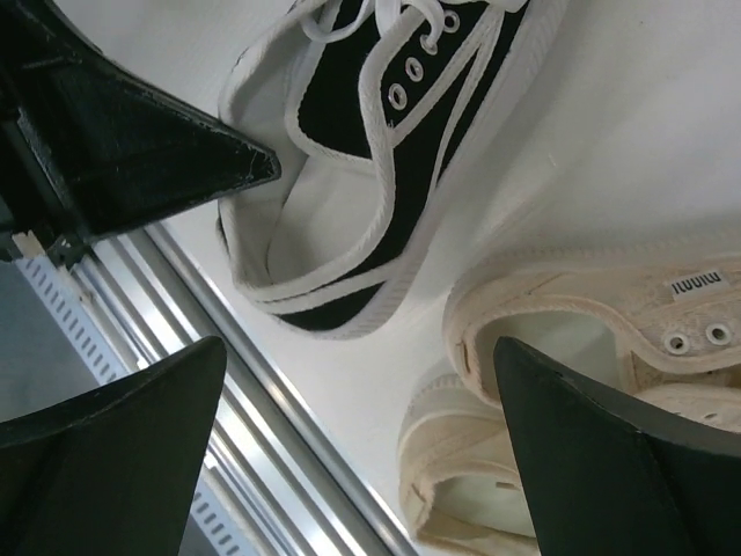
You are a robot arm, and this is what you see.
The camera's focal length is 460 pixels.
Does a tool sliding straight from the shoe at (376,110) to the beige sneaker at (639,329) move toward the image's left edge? no
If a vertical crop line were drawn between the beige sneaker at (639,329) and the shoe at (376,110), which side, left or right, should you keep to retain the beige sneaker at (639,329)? right
